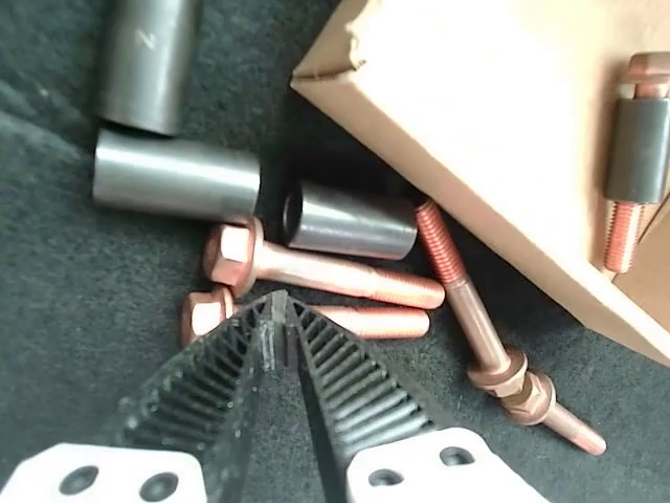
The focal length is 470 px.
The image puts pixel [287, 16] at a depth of 11.7cm.
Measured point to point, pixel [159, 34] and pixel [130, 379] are 8.4cm apart.
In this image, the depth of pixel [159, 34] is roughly 9.6cm.
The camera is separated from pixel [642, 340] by 13.4cm.
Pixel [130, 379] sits 12.4cm from the camera.
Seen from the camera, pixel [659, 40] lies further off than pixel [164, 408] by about 7.3cm.
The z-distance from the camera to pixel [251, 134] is 12.0cm.
